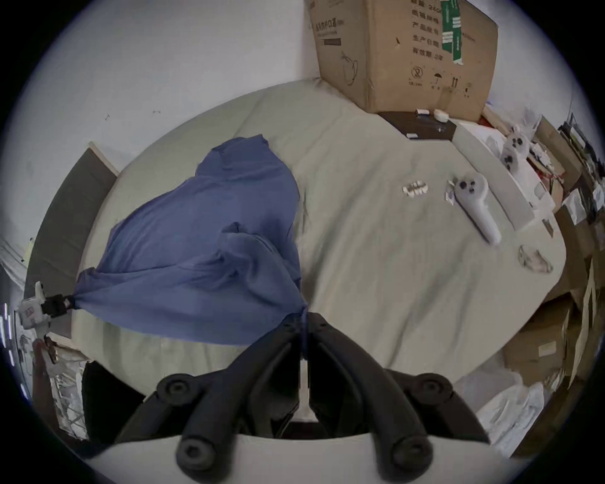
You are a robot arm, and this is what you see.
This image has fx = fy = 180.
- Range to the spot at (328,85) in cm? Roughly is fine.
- Roughly 57 cm.
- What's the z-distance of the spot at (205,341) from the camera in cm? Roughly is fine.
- Roughly 20 cm.
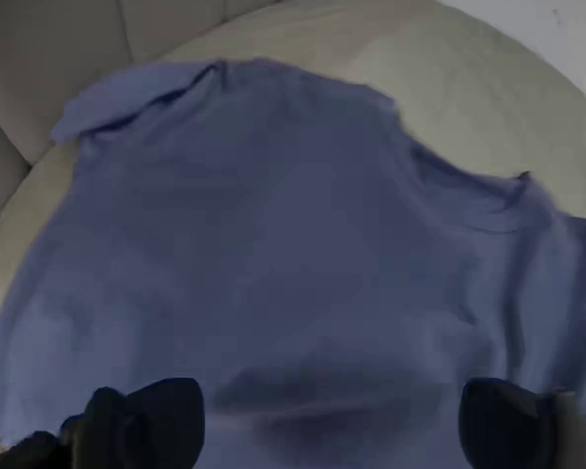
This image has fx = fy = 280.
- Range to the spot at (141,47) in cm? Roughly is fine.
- Roughly 24 cm.
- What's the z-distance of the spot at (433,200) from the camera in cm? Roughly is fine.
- Roughly 18 cm.
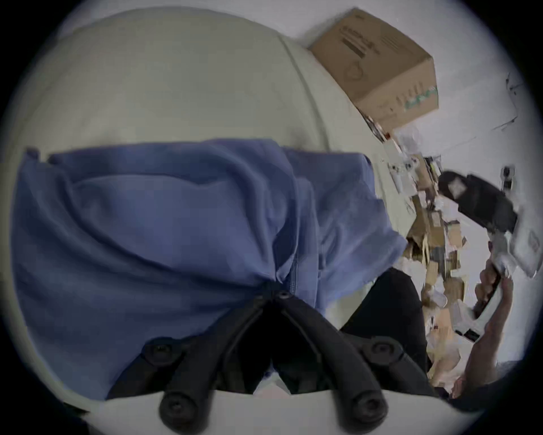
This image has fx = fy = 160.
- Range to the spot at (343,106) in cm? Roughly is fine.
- Roughly 40 cm.
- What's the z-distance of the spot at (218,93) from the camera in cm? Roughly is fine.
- Roughly 14 cm.
